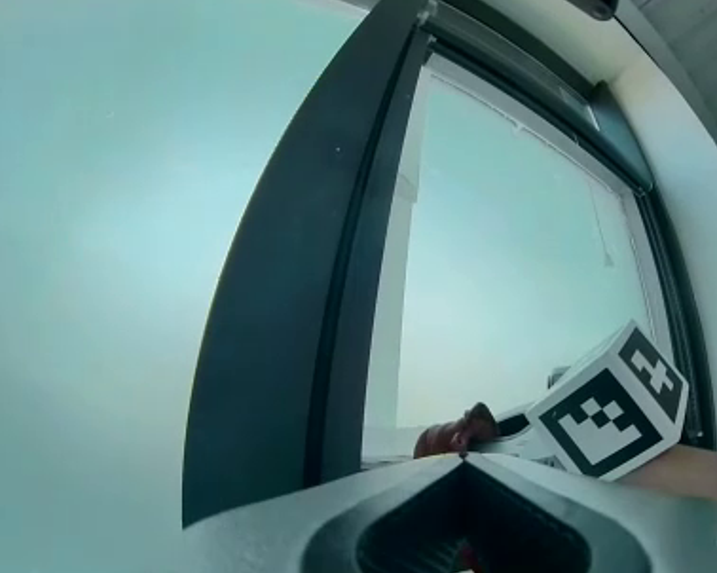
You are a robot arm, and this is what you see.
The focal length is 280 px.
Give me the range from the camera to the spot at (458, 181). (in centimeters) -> 46
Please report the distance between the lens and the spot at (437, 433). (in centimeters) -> 22
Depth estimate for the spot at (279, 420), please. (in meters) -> 0.18
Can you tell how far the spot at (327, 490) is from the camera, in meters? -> 0.08
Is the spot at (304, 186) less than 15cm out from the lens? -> no
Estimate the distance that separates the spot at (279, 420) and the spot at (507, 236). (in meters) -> 0.44
